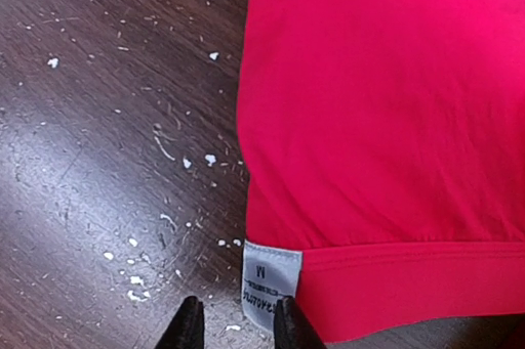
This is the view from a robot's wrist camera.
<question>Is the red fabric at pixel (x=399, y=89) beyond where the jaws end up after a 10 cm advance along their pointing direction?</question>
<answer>nope</answer>
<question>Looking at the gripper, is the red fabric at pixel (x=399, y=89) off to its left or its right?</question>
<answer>right</answer>
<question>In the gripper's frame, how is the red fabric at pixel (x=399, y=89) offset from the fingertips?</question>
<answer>6.8 cm right; 4.7 cm up; 6.8 cm forward</answer>
